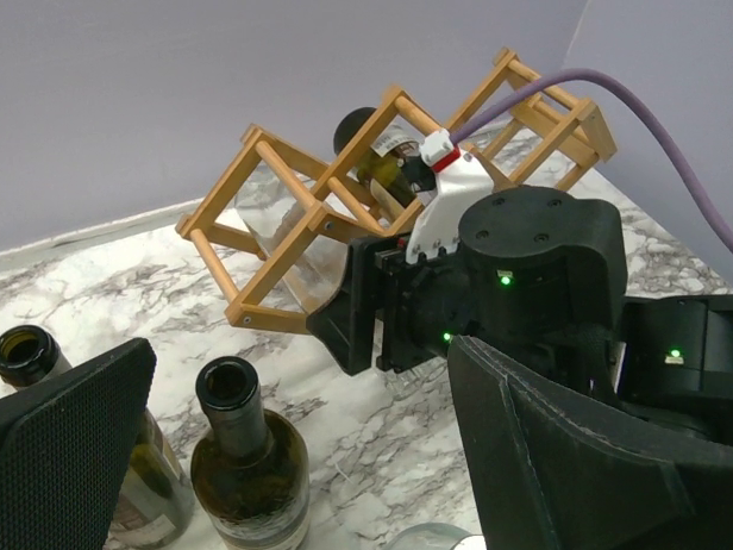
Q1. If I drew a straight line from the spot at (39, 336) to the spot at (496, 451), how long would it be in mm?
A1. 231mm.

Q2. From where the camera is, is the spot at (550, 372) the more distant one compared to the spot at (77, 406)? Return a boolean.
A2. True

Q3. How much extra depth does the spot at (367, 460) have over the spot at (496, 451) in mm?
A3. 398mm.

